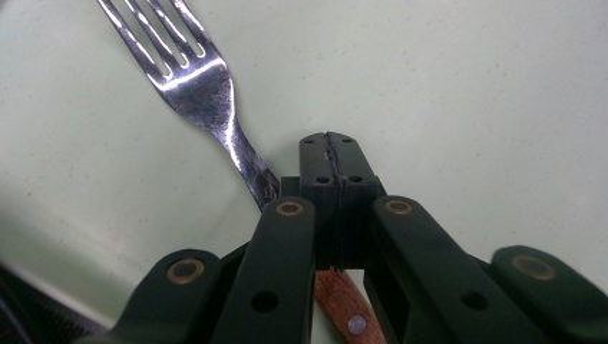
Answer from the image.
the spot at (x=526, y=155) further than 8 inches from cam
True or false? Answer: False.
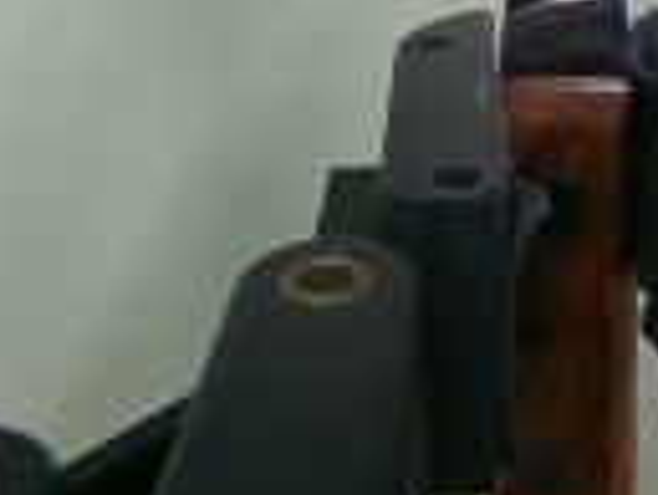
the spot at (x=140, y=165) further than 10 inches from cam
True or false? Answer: False.
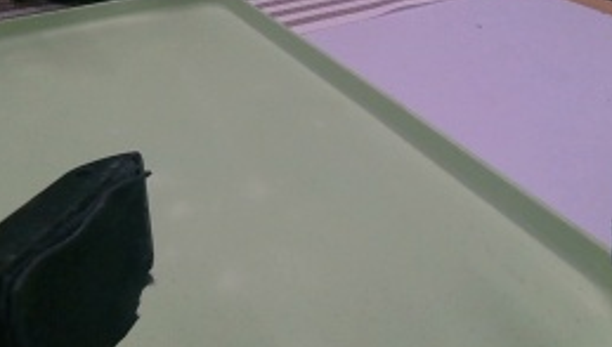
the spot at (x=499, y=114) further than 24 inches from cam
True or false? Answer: False.
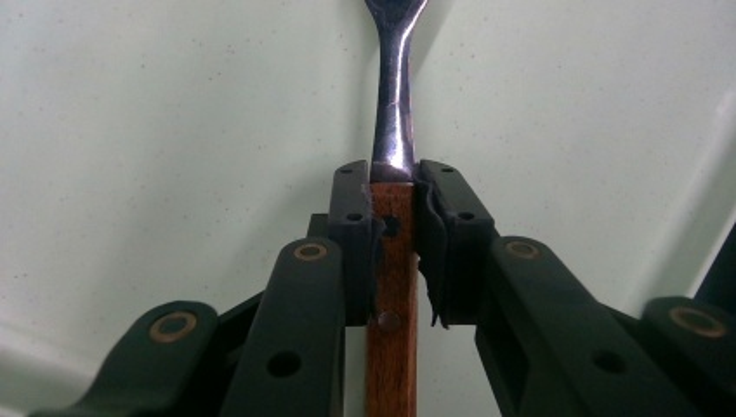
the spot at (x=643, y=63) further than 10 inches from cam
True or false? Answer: False.
